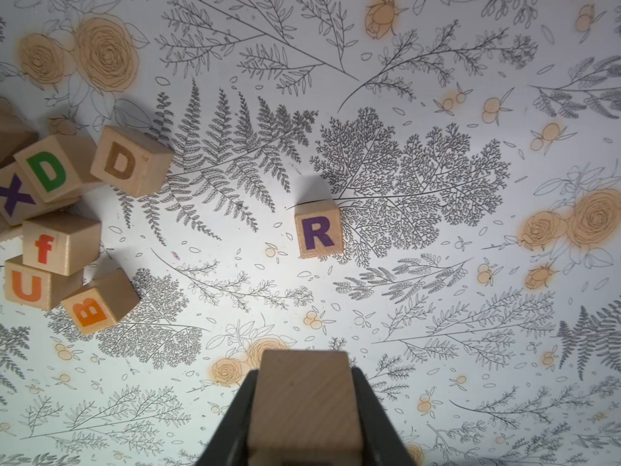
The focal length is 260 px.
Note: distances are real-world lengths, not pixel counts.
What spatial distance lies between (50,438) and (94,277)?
0.177 meters

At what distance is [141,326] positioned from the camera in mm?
214

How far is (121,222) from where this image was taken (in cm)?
18.9

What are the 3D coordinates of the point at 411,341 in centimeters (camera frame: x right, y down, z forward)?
(8.8, 8.8, 23.0)

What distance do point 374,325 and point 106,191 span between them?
230 mm

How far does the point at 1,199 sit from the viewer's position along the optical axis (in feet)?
0.502

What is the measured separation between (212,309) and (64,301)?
98 mm

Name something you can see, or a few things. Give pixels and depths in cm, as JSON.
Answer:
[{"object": "pale wooden letter blocks", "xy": [61, 242], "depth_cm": 16.2}, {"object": "white floral-patterned tabletop", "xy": [448, 315], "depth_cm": 22.5}]

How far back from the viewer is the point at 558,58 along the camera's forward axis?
0.176 meters

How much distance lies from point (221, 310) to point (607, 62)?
31.6cm

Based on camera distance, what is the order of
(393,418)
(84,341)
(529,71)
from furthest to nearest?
(393,418)
(84,341)
(529,71)

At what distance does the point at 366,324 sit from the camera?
8.80 inches

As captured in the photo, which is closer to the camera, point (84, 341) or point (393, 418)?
point (84, 341)

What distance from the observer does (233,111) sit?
0.569ft

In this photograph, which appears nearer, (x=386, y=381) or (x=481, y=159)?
(x=481, y=159)

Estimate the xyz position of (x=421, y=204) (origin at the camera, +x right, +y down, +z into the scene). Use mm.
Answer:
(82, -20, 198)

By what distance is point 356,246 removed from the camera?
0.204 meters

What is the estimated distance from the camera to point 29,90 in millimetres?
163
